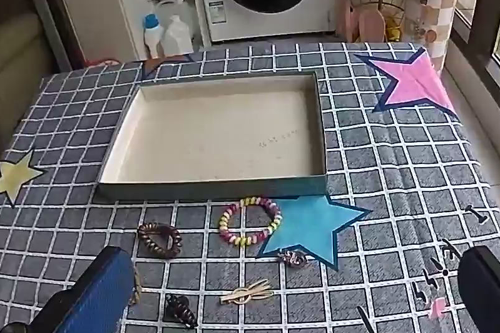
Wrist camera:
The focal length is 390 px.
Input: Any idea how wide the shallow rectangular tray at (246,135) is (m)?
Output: 0.300 m.
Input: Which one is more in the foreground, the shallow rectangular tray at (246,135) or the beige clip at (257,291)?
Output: The beige clip.
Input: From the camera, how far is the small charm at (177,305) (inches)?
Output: 13.2 in.
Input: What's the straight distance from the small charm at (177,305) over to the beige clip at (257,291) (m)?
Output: 0.083 m.
